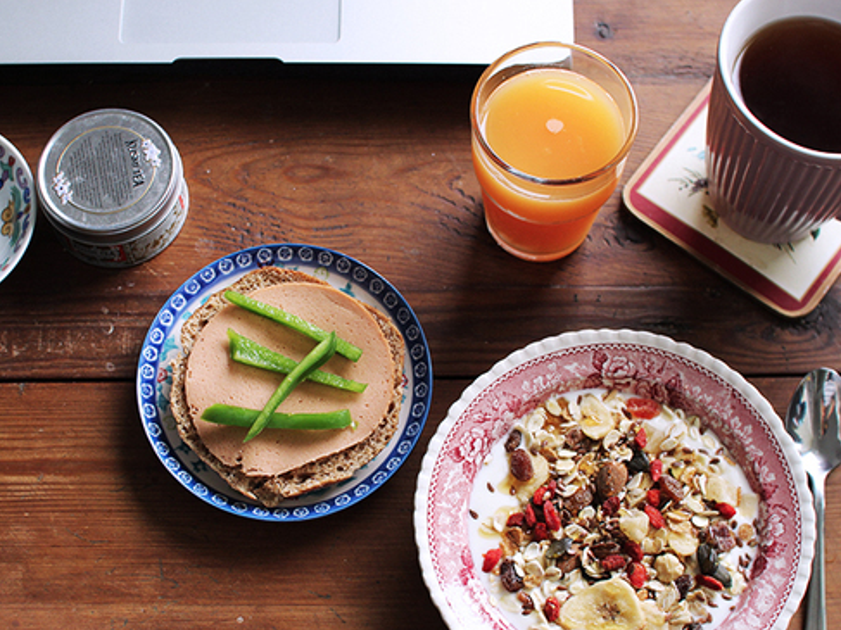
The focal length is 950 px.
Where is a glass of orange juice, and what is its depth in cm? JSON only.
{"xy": [550, 145], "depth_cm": 44.8}
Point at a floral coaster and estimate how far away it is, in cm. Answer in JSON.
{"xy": [720, 244], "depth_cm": 49.2}
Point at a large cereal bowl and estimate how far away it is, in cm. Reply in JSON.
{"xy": [677, 392], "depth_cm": 45.8}
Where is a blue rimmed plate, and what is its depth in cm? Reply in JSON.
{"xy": [337, 278], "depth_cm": 49.2}
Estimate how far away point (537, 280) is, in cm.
49.9
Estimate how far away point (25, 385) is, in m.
0.49
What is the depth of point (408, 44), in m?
0.50
